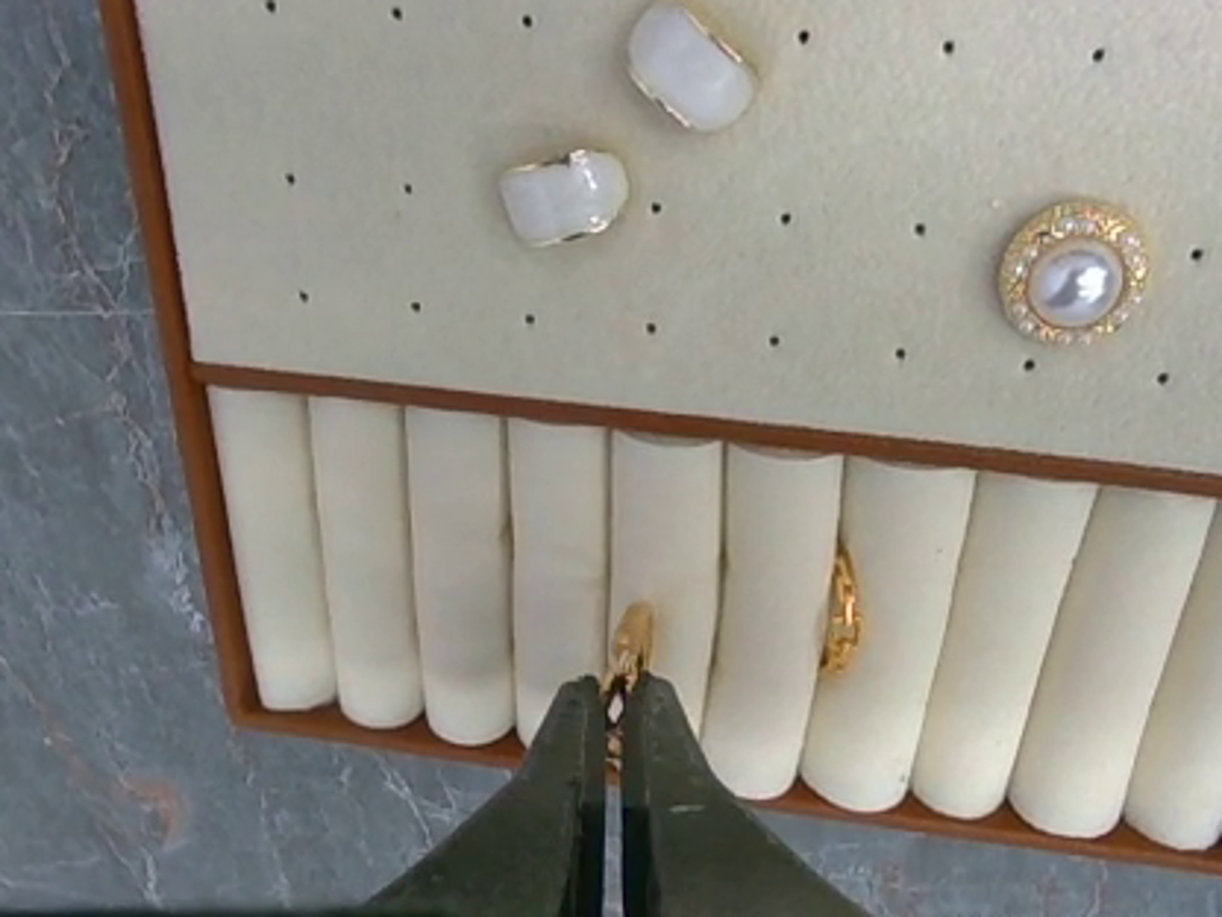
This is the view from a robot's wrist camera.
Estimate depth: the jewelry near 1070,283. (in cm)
12 cm, roughly.
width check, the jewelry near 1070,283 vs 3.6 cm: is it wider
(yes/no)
no
